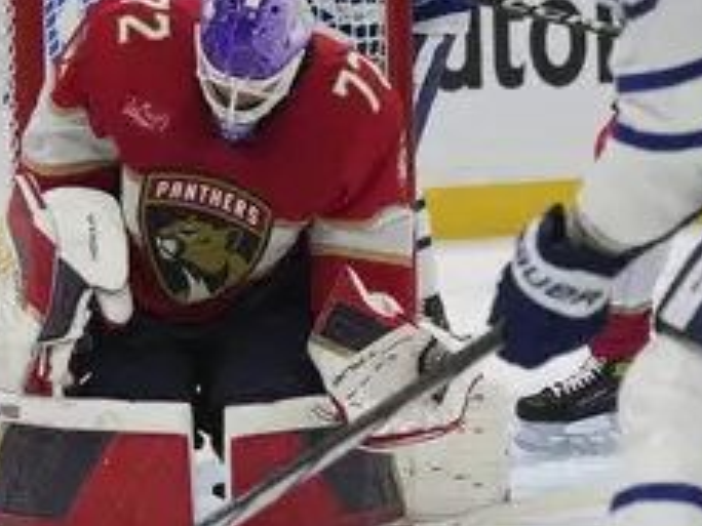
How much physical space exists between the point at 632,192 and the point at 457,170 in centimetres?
1042

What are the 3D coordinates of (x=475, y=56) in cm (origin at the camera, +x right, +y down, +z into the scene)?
(29, -48, 1631)

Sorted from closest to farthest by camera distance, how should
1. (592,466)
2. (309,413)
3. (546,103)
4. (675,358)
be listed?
(675,358) → (309,413) → (592,466) → (546,103)

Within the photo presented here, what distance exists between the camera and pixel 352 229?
354 inches

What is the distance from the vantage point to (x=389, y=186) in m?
9.01

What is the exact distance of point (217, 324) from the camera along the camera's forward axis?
9.24m

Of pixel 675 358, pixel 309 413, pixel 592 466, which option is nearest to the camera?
pixel 675 358

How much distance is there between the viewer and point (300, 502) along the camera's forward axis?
8639mm

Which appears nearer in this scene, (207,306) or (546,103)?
(207,306)

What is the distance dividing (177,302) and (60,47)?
1.24m

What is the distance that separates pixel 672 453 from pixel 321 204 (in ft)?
10.0

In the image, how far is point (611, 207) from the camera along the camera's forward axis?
5887mm

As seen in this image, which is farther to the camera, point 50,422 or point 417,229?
point 417,229

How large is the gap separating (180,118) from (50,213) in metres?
0.20

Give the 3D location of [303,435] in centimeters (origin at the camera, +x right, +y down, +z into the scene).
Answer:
(-6, 21, 850)

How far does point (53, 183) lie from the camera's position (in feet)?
29.4

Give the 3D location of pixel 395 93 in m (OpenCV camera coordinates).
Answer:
(0.06, -0.24, 9.81)

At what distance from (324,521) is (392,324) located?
11.2 inches

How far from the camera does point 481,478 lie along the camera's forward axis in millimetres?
9062

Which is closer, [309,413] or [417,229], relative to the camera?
[309,413]

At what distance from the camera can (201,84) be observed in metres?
8.73

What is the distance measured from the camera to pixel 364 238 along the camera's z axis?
900cm

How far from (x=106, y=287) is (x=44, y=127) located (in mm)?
319
